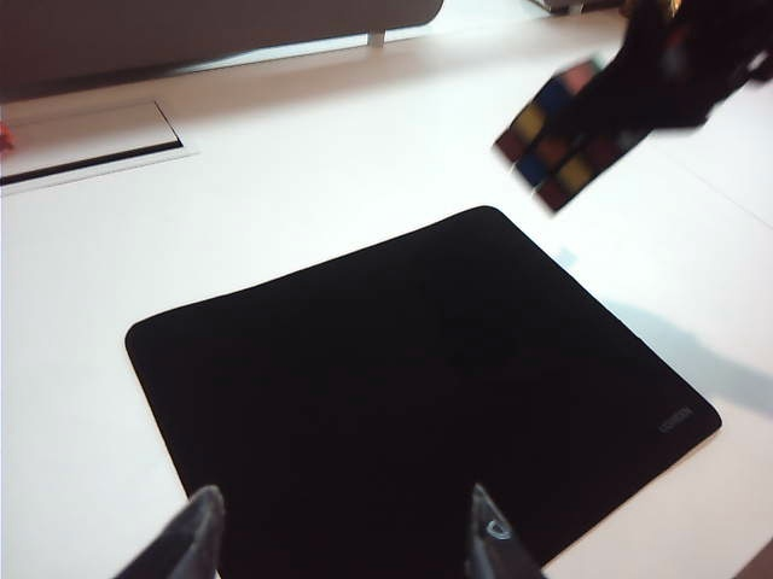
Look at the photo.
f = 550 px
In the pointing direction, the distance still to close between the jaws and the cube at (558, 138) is 254mm.
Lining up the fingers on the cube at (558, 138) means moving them 99mm right and 3mm up.
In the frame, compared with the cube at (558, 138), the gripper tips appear lower.
